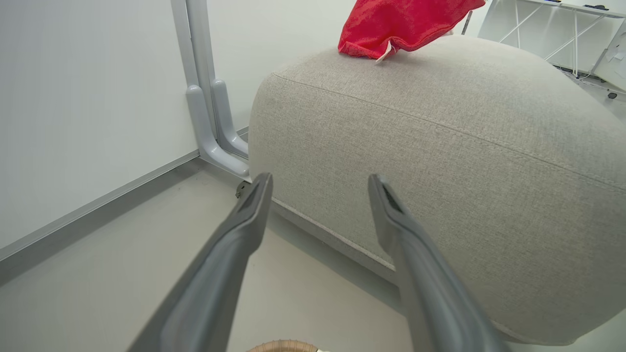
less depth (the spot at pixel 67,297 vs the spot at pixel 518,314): spot at pixel 518,314
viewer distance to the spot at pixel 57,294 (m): 0.371
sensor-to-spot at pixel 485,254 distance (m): 0.263
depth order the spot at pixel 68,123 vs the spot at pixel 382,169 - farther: spot at pixel 68,123
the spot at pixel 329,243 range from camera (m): 0.431
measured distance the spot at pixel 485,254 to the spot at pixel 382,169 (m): 0.147
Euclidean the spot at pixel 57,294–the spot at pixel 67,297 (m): 0.021
